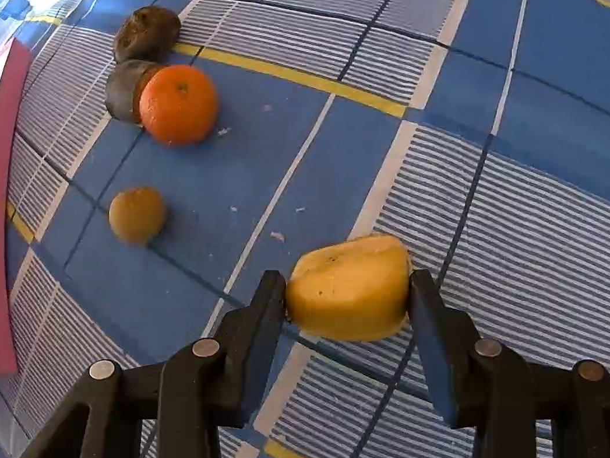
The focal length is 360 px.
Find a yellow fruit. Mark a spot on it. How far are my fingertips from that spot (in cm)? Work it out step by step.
Where the fingertips would meet: pixel (348, 281), depth: about 12.9 cm
Yellow fruit: pixel (348, 290), depth: about 11.0 cm
Forward = object depth - fingertip depth = 11.0 - 12.9 = -1.9 cm
Right of the fingertips: about 0.0 cm
Down from the fingertips: about -0.2 cm
Total distance = sqrt(forward^2 + right^2 + down^2) = sqrt((-1.9)^2 + 0.0^2 + (-0.2)^2) = 1.9 cm
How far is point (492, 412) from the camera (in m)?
0.06
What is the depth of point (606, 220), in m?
0.13
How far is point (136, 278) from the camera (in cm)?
14.4
